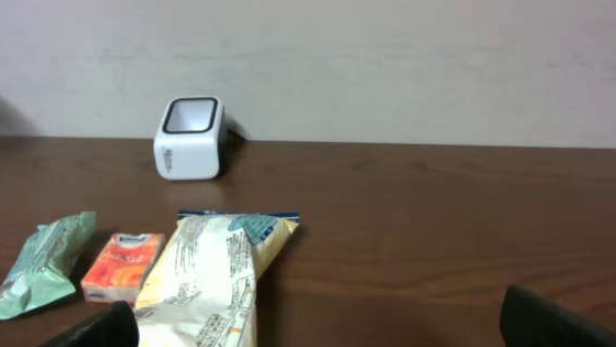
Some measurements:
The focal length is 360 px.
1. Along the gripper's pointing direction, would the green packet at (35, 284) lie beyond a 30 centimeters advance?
No.
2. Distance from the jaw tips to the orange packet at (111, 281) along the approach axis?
16.9 centimeters.
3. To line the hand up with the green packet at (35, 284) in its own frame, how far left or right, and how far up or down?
23.1 centimeters left, 11.9 centimeters down.
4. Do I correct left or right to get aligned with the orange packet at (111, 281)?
Left.
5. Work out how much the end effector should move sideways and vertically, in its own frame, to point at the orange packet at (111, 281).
16.8 centimeters left, 11.8 centimeters down.
